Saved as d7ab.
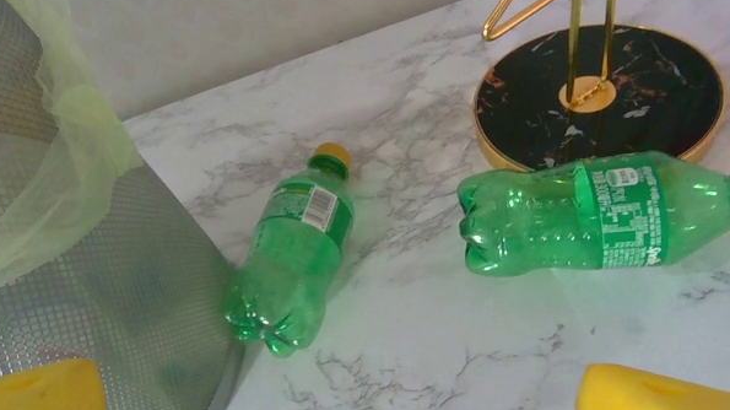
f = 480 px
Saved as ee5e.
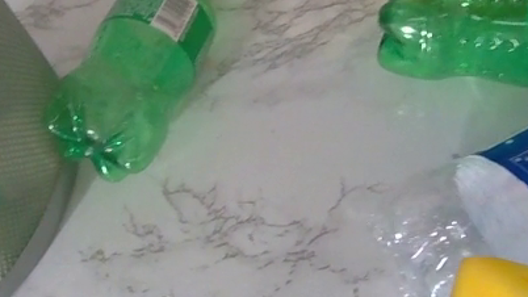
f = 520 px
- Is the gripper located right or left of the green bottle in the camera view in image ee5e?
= right
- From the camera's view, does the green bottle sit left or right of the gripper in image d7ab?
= right
